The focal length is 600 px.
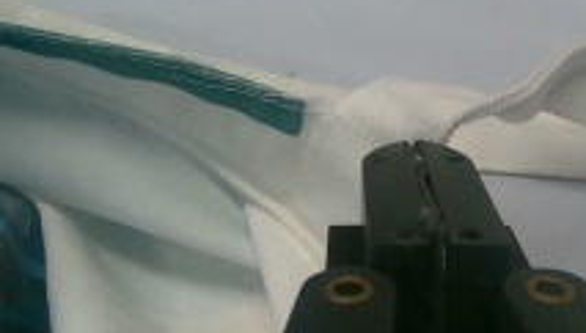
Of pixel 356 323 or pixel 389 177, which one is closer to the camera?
pixel 356 323

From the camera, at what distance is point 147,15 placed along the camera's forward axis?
283 mm

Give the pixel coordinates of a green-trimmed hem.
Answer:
(59,53)

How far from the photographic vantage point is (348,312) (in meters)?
0.07

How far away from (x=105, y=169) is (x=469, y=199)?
4.83 inches

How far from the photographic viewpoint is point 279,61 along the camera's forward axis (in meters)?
0.23

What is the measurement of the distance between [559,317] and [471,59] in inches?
5.90

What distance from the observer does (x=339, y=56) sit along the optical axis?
8.78 inches

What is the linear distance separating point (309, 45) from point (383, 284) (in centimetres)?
17.2

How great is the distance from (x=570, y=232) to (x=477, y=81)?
0.203 feet

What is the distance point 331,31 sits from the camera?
9.13 inches

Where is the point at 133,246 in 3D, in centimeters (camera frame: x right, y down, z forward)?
(-4.7, 2.4, 18.6)

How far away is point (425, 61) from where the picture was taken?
0.21m

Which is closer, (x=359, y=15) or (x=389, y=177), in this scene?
(x=389, y=177)

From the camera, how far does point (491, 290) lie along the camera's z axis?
76 mm

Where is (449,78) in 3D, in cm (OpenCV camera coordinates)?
(5.4, -3.0, 19.9)

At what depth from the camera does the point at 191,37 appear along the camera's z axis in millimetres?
263

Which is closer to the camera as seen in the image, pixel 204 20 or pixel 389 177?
pixel 389 177
